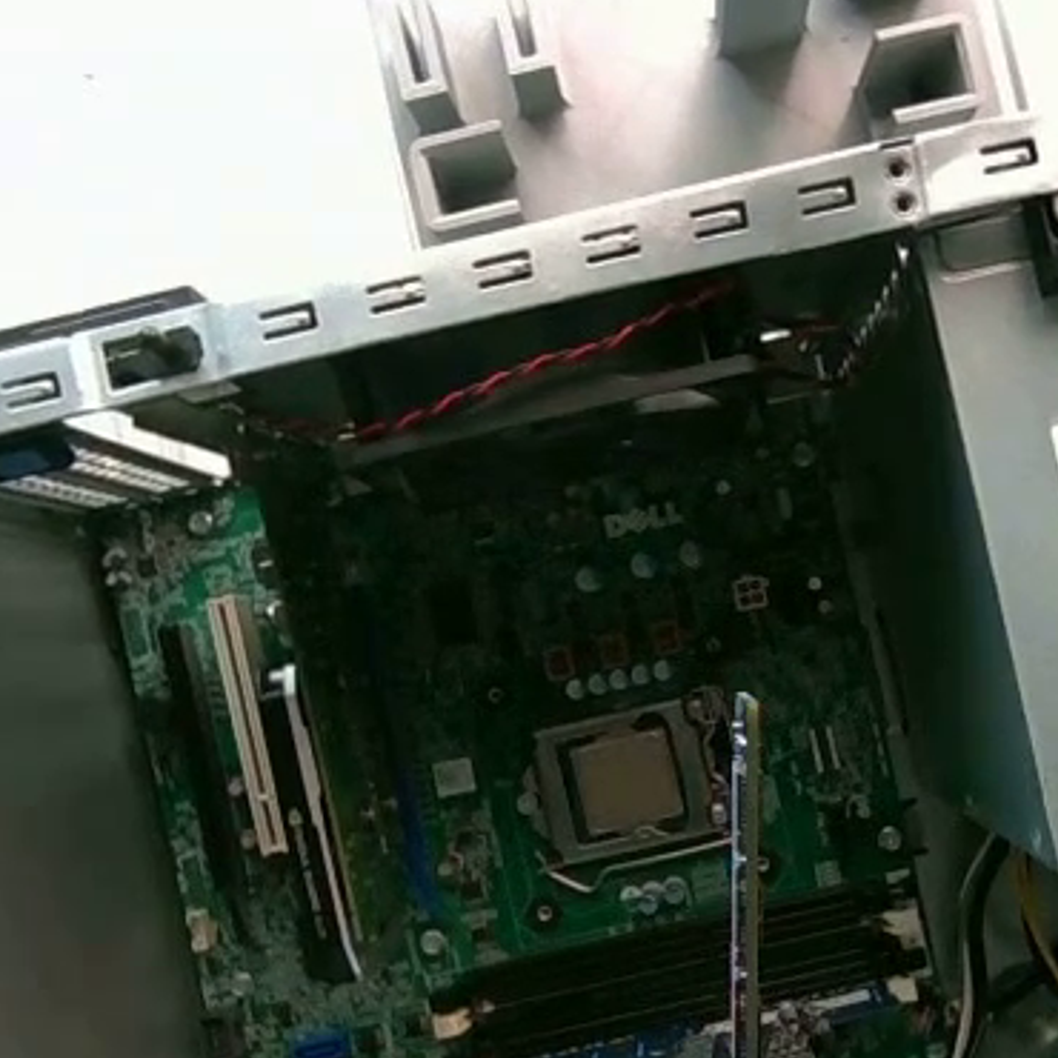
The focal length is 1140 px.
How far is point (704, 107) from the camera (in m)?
0.39
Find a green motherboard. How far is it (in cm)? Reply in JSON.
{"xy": [464, 782], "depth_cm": 37.9}
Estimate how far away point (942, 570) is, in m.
0.29
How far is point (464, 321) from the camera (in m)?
0.23
